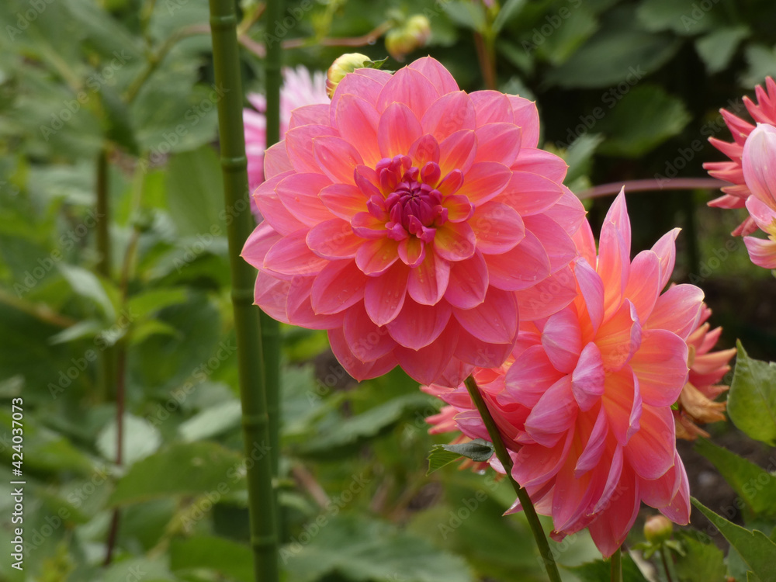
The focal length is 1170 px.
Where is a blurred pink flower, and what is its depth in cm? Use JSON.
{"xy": [597, 391], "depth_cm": 35.8}
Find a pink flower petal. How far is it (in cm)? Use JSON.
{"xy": [653, 443], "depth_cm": 36.4}
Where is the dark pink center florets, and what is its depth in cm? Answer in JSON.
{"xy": [409, 199], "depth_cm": 37.0}
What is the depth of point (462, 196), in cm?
37.0
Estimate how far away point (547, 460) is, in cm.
37.2
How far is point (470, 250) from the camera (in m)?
0.363
